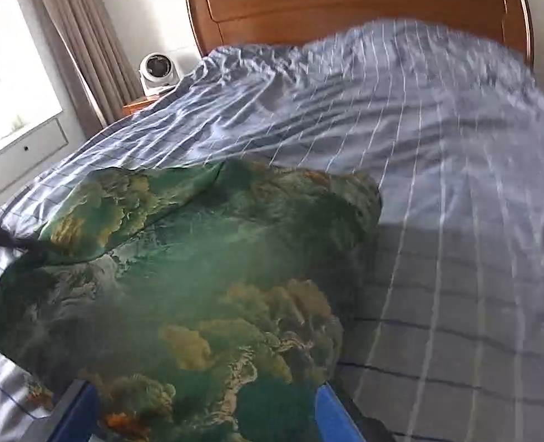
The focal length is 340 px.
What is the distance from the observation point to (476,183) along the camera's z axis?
48.0cm

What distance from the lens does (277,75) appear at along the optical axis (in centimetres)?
131.2

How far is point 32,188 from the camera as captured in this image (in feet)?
2.54

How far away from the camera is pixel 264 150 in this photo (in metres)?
0.65

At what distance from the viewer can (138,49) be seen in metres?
2.22

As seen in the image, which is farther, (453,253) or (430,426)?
(453,253)

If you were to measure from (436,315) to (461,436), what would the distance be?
0.12 m

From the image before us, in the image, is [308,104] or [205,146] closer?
[205,146]

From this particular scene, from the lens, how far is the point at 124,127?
1.06 meters

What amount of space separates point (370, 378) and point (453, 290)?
0.437 ft

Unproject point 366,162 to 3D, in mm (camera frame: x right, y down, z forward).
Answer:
(164, -105, 574)

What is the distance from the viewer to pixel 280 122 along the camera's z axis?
31.71 inches

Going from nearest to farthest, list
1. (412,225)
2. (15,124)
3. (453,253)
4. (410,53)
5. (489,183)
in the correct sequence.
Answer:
(453,253), (412,225), (489,183), (410,53), (15,124)

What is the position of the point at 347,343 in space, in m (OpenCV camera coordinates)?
(0.063, 0.095, 0.259)

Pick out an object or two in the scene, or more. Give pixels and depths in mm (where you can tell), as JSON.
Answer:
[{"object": "green garment", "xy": [201, 283]}, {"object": "blue striped bed", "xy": [489, 249], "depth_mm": 333}, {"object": "small white fan", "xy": [158, 70], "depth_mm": 2059}]

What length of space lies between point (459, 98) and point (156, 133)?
92.7 centimetres

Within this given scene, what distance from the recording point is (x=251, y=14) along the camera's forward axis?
5.468 ft

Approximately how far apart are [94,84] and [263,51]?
129.4 centimetres
